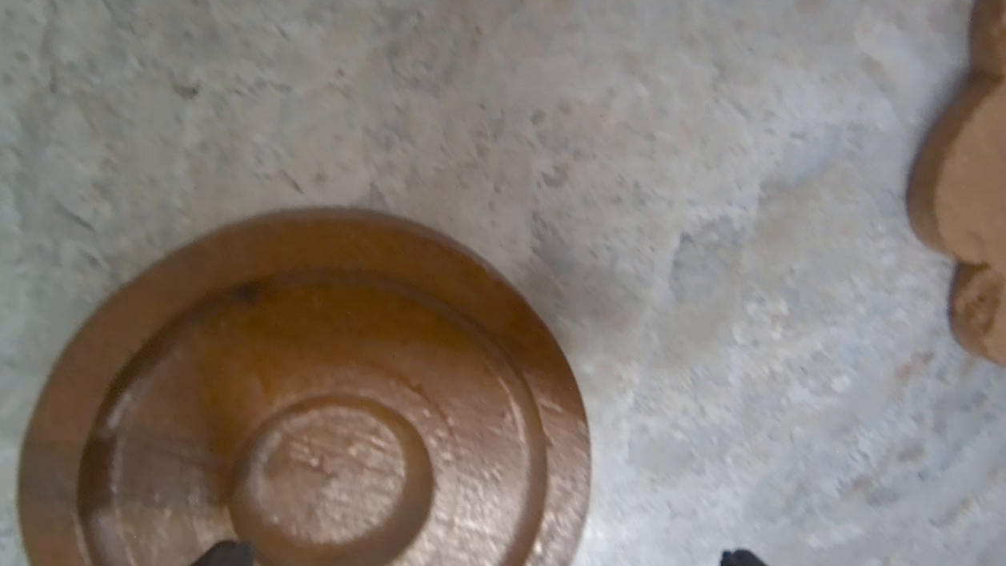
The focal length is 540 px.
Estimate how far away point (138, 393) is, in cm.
10.4
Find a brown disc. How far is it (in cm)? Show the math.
Location: (317, 394)
Edge pixels: (21, 463), (588, 456)
Span in pixels = √((588 − 21)² + (463 − 456)²) = 567 px
Physical span ≈ 11.5 cm
Depth = focal length × physical span ÷ span in pixels = 540 × 11.5 ÷ 567 = 11.0 cm
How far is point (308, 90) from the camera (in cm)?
10.1
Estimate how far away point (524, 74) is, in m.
0.108
